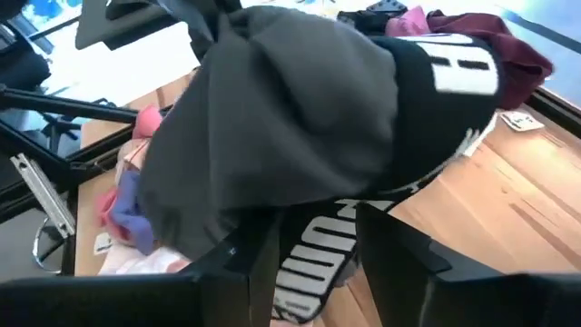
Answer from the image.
Tell me which of point (371,153) and point (167,272) sits nearer to the lens.
point (371,153)
Please give distance of point (167,272) from point (264,153). Use metres. Just the number.
0.346
does point (480,235) sit closer to the lens than point (264,153) does
Write 1 for yes and 0 for no.
0
Guess how far point (45,257) is from the lens. Use metres. Just the number.
1.363
How far back from the lens is point (245,102)? Use metres. Just the number.
0.079
In three-dimensional space, how far apart are point (371,153) and point (45,257)? Use metres. Just the number.
1.807
Can you estimate how far point (239,94) is from point (480,235)? Use metres. Just the number.
0.371
